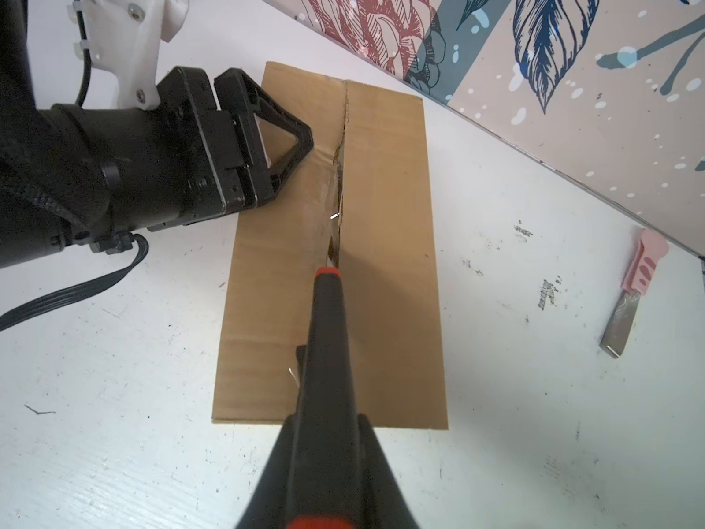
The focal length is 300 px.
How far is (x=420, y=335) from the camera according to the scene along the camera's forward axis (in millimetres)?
185

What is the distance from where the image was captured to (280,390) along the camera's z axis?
0.152 metres

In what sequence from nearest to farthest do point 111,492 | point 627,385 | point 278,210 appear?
point 278,210
point 111,492
point 627,385

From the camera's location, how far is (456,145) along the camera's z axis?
492 mm

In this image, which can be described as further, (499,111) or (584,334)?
(499,111)

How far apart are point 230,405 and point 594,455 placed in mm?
450

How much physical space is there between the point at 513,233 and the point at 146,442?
511 millimetres

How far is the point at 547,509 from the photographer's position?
346mm

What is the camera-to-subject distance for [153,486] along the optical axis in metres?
0.244

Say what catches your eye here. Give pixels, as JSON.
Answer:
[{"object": "box cutter", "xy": [326, 321]}]

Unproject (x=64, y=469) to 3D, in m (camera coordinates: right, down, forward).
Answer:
(-0.241, 0.161, 0.229)

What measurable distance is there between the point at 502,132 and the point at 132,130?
0.585 meters

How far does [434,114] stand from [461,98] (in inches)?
3.01

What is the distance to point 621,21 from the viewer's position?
1.320 ft

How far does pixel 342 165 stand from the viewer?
0.206 m

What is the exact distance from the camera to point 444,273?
406mm

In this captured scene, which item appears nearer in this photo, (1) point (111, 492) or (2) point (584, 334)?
(1) point (111, 492)

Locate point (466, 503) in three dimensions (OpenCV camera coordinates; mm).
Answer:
(116, 231, 322)
